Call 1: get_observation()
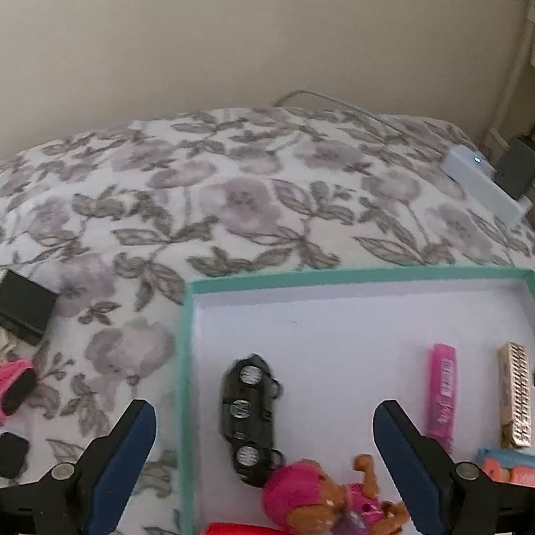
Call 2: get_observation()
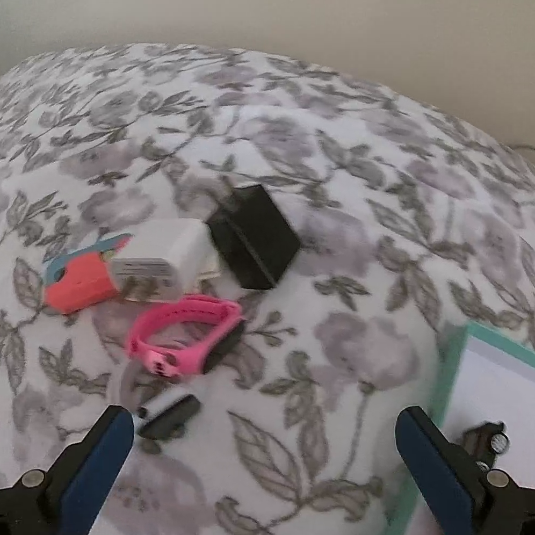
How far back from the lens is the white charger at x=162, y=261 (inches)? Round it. 6 inches
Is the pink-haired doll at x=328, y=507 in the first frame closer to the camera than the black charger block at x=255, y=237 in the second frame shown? yes
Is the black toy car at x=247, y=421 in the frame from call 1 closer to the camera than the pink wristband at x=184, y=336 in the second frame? yes
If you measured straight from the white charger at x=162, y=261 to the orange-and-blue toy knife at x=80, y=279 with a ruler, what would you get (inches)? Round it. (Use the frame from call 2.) 3 inches
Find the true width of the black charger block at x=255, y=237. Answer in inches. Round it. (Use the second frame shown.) 2 inches
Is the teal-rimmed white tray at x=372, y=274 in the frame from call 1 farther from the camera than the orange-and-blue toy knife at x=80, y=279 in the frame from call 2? yes
